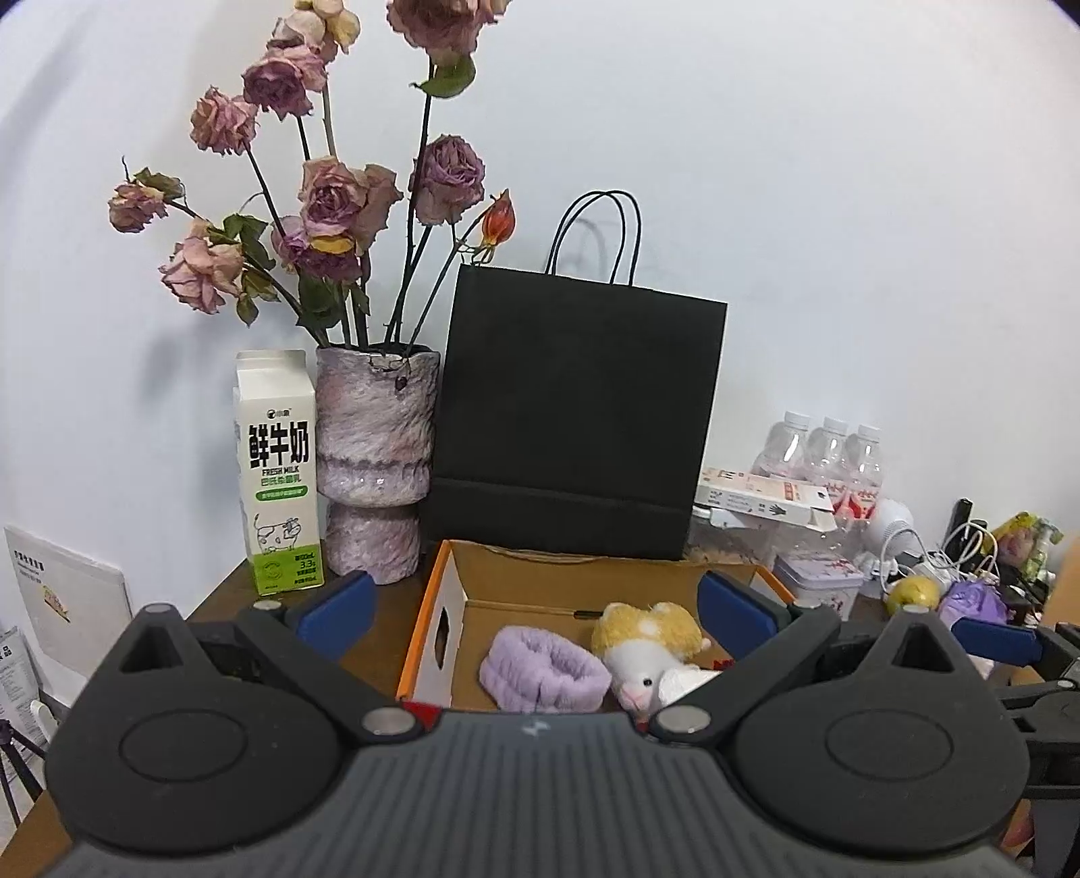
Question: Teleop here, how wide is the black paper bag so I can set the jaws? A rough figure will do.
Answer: 25 cm

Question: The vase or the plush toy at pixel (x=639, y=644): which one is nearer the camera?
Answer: The plush toy

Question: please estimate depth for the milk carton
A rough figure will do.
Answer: 40 cm

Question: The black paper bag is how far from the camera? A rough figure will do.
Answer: 45 cm

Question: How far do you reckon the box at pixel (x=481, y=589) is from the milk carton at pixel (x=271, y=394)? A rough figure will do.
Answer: 27 cm

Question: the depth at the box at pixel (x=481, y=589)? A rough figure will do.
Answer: 48 cm

